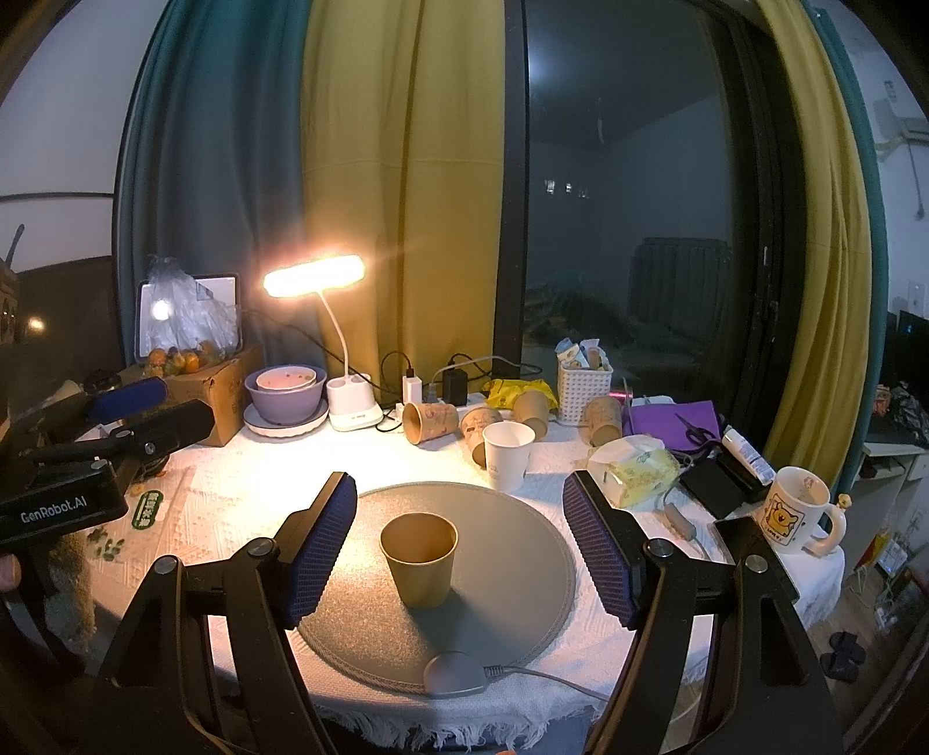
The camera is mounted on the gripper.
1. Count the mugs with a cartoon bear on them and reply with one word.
One
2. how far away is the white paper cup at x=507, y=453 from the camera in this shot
17.9 in.
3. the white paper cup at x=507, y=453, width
2.4 in.
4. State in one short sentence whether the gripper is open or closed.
The gripper is open.
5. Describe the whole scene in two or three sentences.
A cluttered table with a white cloth stands in front of a dark window with yellow and teal curtains, lit by a glowing desk lamp. A brown cup sits on a round grey mat between the gripper's jaws, with more cups, bowls, a white basket, a purple item and a mug around the table. Fruit and a plastic bag rest on a cardboard box at the left.
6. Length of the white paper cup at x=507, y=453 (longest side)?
4.0 in.
